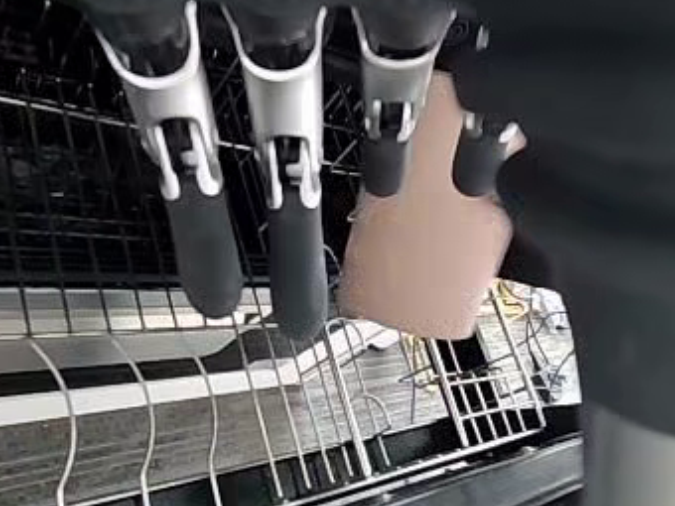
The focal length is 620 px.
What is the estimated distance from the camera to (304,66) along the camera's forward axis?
0.128 meters

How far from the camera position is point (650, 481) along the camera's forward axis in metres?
0.070

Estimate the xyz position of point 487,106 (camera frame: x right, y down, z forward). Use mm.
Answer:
(16, -15, 66)

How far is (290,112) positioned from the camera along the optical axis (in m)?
0.135

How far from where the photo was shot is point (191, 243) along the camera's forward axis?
0.468 ft

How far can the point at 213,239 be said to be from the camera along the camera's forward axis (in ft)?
0.466

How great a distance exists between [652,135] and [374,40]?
95 mm

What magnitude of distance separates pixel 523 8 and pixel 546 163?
1.5cm

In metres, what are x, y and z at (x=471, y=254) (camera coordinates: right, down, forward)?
(0.068, 0.001, 0.315)

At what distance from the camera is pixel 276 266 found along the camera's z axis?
16.0 cm

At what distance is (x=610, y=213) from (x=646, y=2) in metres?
0.017

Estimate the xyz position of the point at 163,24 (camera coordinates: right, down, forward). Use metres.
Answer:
(-0.025, -0.033, 0.097)

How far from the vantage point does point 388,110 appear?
15.1 cm

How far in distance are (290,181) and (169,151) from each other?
3.1 centimetres

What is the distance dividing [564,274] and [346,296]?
0.282 meters

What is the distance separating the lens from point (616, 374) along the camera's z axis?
6.5 cm

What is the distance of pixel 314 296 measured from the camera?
0.164 meters
